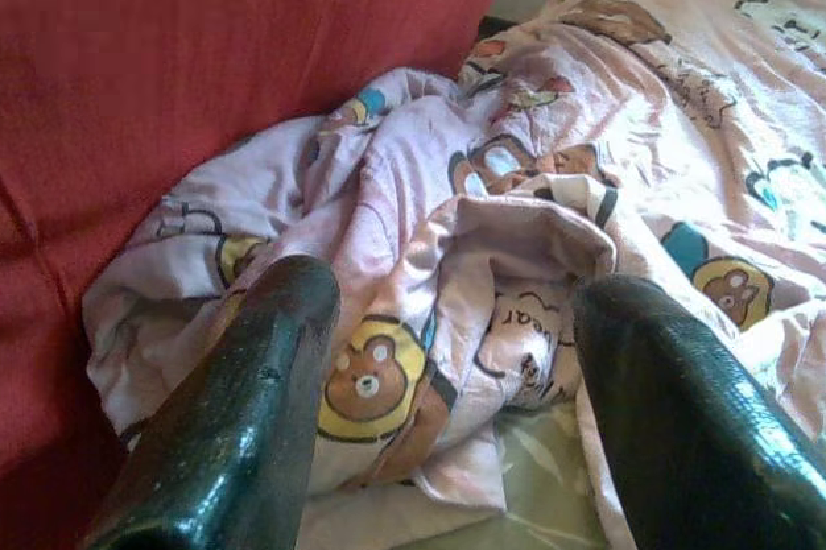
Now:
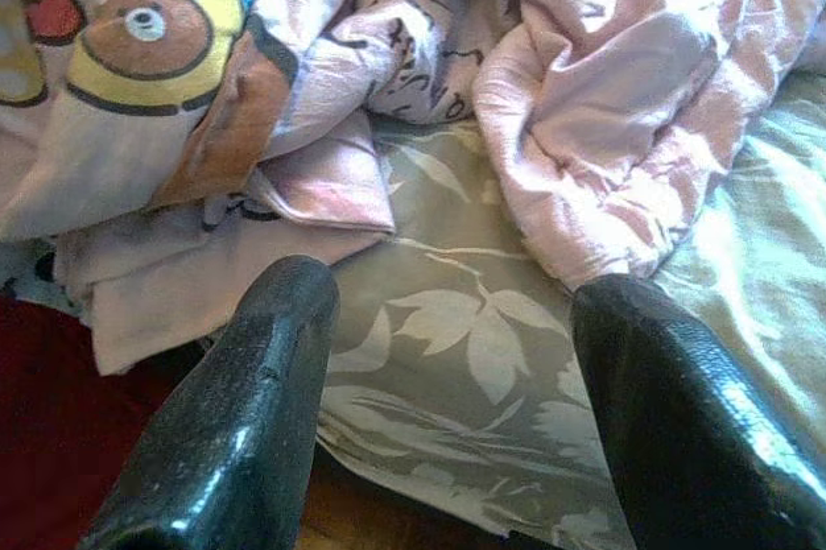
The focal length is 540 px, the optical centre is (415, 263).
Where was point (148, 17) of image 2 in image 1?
[370, 381]
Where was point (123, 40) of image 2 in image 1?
[353, 397]
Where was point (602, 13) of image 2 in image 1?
hidden
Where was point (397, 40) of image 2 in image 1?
[526, 366]
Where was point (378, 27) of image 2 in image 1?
[514, 360]
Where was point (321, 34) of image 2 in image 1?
[472, 362]
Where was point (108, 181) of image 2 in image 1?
[319, 480]
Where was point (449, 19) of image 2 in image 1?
[559, 321]
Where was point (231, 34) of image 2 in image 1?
[416, 381]
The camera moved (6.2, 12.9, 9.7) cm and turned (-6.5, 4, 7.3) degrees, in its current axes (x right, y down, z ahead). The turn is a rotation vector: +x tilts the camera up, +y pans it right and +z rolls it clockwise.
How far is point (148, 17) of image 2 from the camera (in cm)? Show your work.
Match in image 1: (370, 381)
Lens distortion: small
With the camera's turn undone = (370, 381) rotated by (6.5, -4, -7.3) degrees = (344, 326)
Parallax in y = 326 − 17 = 309 px
Pixels from centre = 326 − 263 = 63 px
Depth = (focal length × move down − pixels from centre × move ahead) / parallax = (540 × 12.9 − 63 × 9.7) / 309 = (6966 − 611.1) / 309 = 6354.9 / 309 = 20.6 cm
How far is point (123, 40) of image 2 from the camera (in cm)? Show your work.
Match in image 1: (353, 397)
Lens distortion: small
With the camera's turn undone = (353, 397) rotated by (6.5, -4, -7.3) degrees = (330, 344)
Parallax in y = 344 − 40 = 304 px
Pixels from centre = 344 − 263 = 81 px
Depth = (focal length × move down − pixels from centre × move ahead) / parallax = (540 × 12.9 − 81 × 9.7) / 304 = (6966 − 785.7) / 304 = 6180.3 / 304 = 20.3 cm
